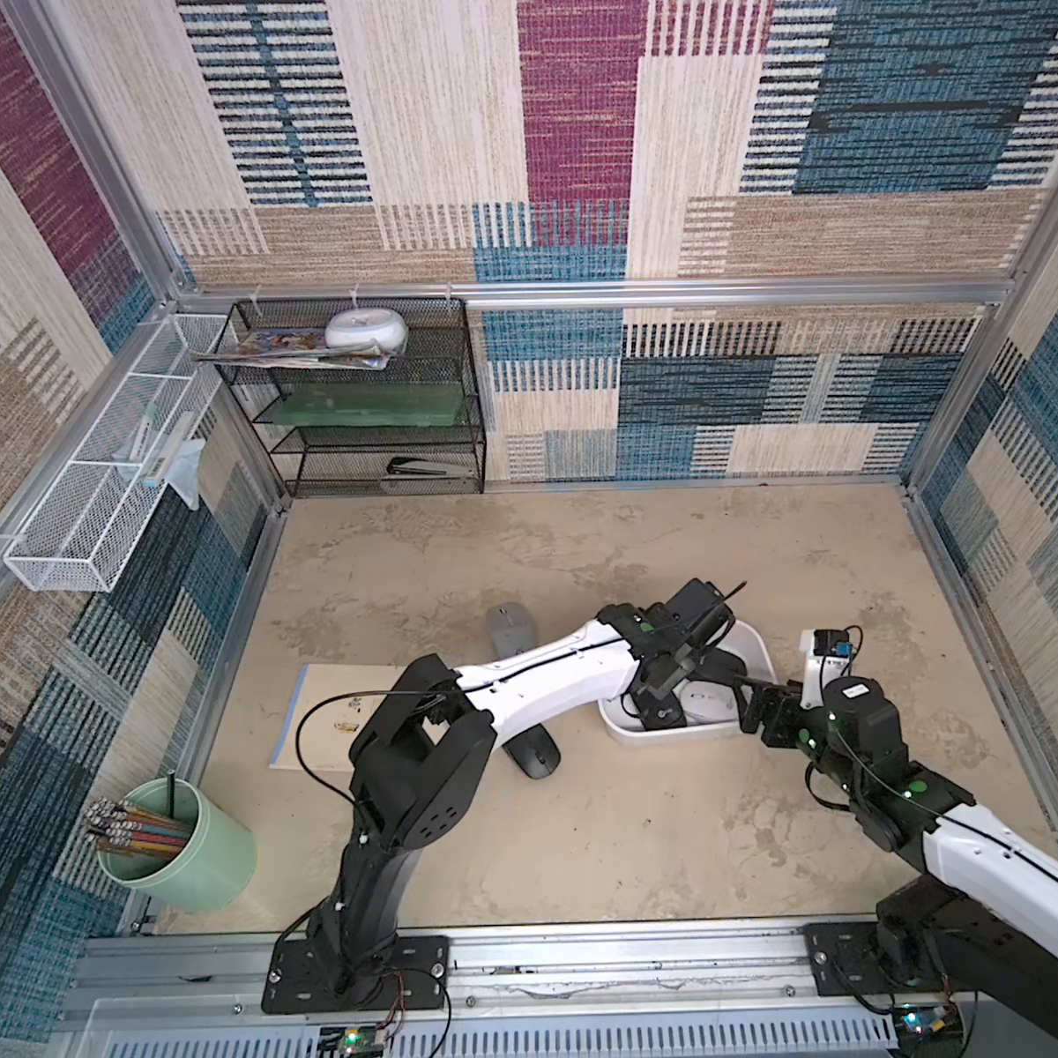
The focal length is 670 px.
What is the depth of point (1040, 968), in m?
0.550
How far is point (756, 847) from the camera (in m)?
0.839
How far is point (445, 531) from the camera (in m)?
1.172
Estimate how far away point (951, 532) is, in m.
1.168
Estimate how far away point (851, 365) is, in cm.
109.1
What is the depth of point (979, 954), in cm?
58.9
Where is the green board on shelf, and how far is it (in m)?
(365, 405), 0.986 m
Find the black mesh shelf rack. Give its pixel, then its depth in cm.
(378, 394), 109.2 cm
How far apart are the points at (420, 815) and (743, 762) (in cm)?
54.8
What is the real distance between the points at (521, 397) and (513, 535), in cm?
23.6
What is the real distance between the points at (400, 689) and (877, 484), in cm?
103.3
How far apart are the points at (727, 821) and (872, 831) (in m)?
0.255
